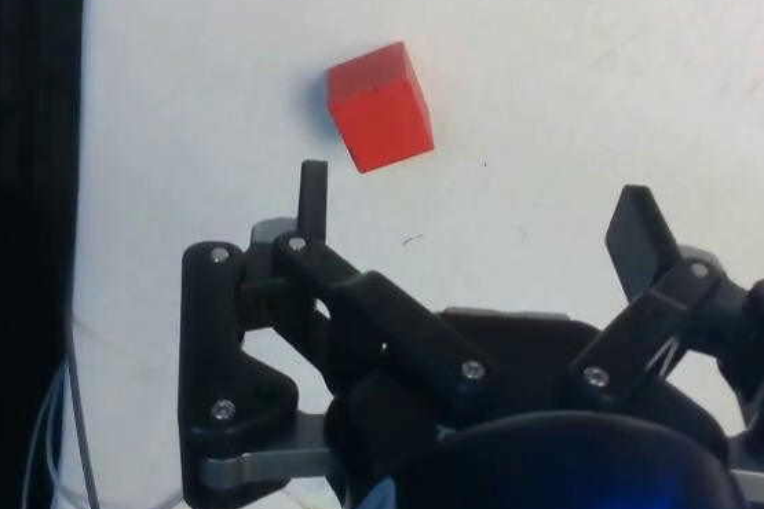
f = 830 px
The real-world width of the cube at (380, 107) is close to 5.3 cm.
The distance between the lens and the cube at (380, 107) is 47.4 cm.
